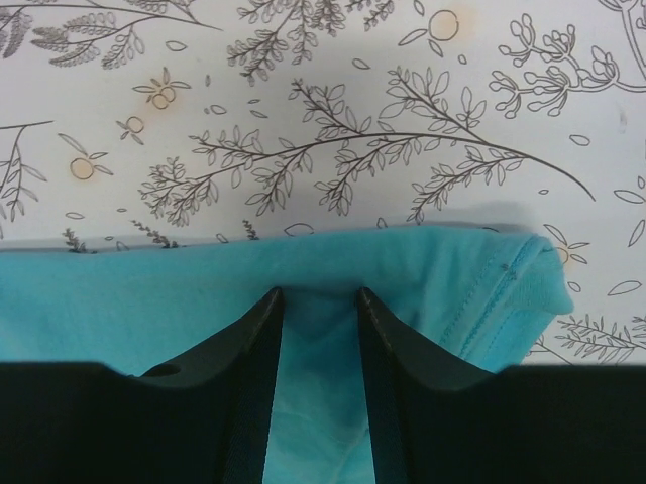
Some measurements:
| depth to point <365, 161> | 13.8 cm |
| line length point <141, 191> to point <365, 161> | 8.3 cm |
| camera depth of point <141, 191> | 14.6 cm |
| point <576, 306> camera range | 15.0 cm |
